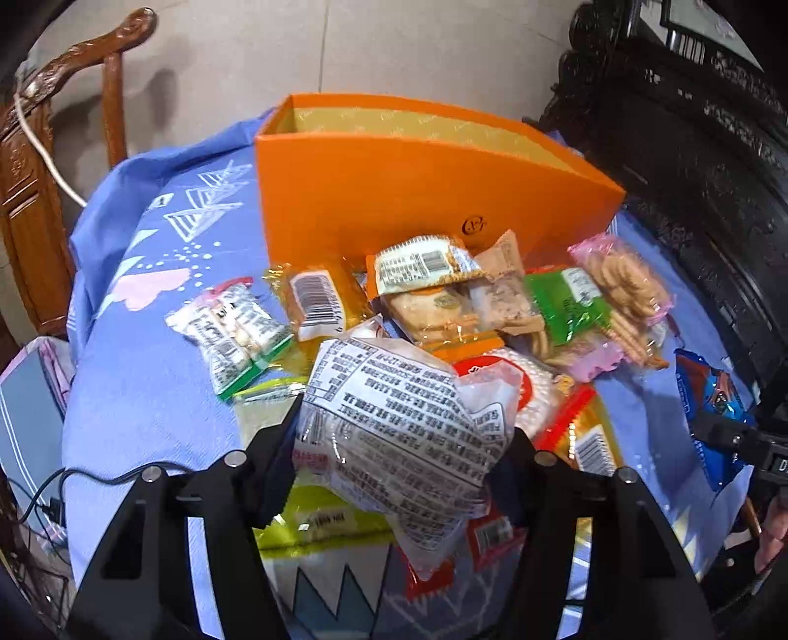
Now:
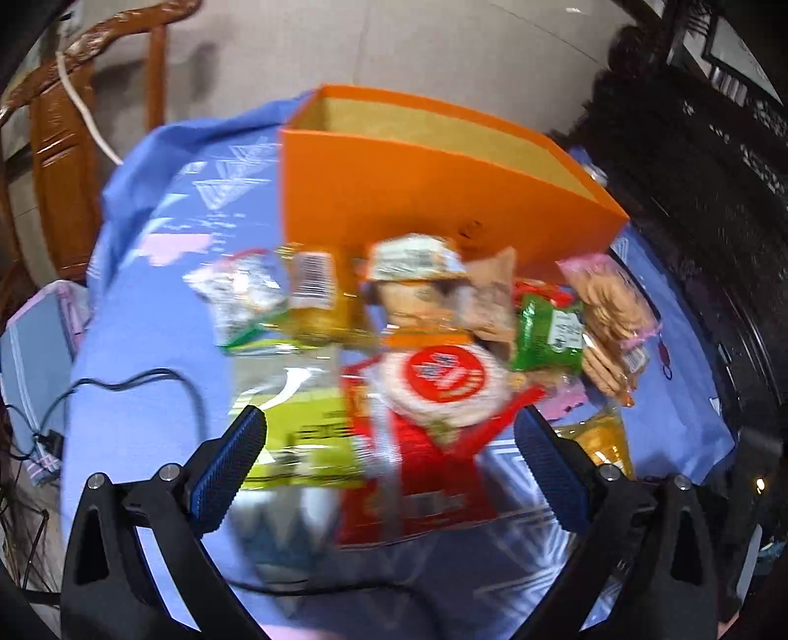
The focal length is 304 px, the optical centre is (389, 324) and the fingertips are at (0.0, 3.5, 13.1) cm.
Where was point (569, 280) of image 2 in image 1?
[581, 265]
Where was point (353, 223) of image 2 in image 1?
[344, 234]
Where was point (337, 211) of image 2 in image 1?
[324, 225]
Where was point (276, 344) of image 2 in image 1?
[287, 384]
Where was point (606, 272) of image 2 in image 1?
[618, 252]
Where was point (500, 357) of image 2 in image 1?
[535, 354]
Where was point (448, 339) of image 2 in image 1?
[482, 348]
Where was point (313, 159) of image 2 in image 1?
[292, 169]
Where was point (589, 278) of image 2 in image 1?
[602, 260]
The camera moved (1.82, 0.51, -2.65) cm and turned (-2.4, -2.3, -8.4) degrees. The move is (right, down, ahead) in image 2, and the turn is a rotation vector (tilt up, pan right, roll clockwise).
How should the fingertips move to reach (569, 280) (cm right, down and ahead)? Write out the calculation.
In image 1: (581, 265)
Lens distortion: too large to triangulate
Depth ≈ 22.4 cm
Right of the camera ≈ 15.3 cm
Down from the camera ≈ -3.7 cm
From the fingertips = (right, down, depth) − fingertips = (15.3, -3.7, 22.4) − (0.0, 3.5, 13.1) = (15.3, -7.2, 9.3) cm
Between the fingers? no
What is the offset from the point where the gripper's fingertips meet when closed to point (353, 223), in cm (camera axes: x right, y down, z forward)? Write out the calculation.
In image 1: (344, 234)
Lens distortion: too large to triangulate
Depth ≈ 23.6 cm
Right of the camera ≈ -3.0 cm
Down from the camera ≈ -8.2 cm
From the fingertips = (right, down, depth) − fingertips = (-3.0, -8.2, 23.6) − (0.0, 3.5, 13.1) = (-3.0, -11.7, 10.5) cm
Between the fingers? no
